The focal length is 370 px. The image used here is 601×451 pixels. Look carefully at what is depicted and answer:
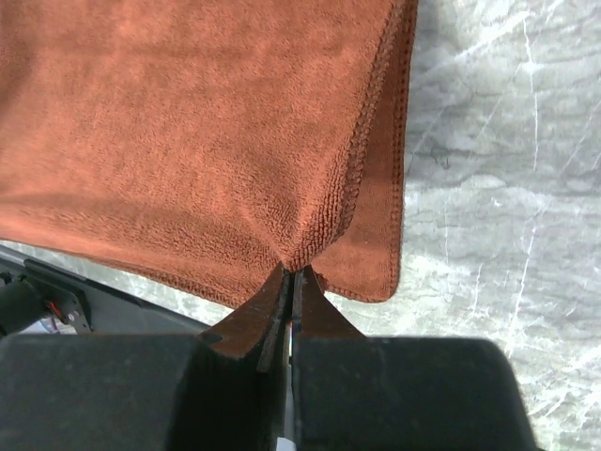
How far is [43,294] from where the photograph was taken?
483 mm

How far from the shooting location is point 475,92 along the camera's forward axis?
0.175 m

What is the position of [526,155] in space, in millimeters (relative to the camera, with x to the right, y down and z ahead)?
(106, -33, 178)

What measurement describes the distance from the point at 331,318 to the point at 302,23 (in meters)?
0.153

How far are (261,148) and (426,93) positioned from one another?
8.7cm

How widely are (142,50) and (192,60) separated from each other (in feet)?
0.139

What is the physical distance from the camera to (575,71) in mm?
156

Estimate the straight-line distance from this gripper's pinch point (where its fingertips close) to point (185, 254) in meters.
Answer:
0.069

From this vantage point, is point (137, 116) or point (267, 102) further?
point (137, 116)

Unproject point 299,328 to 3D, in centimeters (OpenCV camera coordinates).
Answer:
(-0.2, 2.3, 8.2)

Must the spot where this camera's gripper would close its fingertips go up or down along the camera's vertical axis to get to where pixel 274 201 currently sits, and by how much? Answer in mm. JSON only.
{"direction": "up", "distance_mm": 28}

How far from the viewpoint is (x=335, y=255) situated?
253 mm

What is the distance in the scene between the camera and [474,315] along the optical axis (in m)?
0.230

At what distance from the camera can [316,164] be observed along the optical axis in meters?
0.162

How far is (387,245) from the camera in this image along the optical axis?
0.762ft

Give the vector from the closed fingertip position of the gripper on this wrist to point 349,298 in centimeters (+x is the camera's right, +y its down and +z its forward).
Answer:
(3.5, 3.5, 11.5)

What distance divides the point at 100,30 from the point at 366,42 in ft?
0.604

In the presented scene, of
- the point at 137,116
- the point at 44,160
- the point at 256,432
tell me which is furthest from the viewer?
the point at 44,160

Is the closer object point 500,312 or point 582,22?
point 582,22

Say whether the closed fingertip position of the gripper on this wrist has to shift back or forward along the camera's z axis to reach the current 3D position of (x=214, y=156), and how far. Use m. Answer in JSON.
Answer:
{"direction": "forward", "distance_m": 0.047}

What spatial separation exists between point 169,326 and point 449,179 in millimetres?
331

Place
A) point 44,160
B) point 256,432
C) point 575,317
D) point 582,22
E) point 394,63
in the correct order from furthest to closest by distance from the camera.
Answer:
point 44,160, point 575,317, point 394,63, point 582,22, point 256,432

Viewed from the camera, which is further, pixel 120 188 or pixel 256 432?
pixel 120 188

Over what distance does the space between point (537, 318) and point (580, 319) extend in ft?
0.067

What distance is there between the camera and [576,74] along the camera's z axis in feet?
0.511

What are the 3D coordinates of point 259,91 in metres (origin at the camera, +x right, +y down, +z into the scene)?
(-0.025, -0.069, 0.193)

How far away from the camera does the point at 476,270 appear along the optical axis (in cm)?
21.5
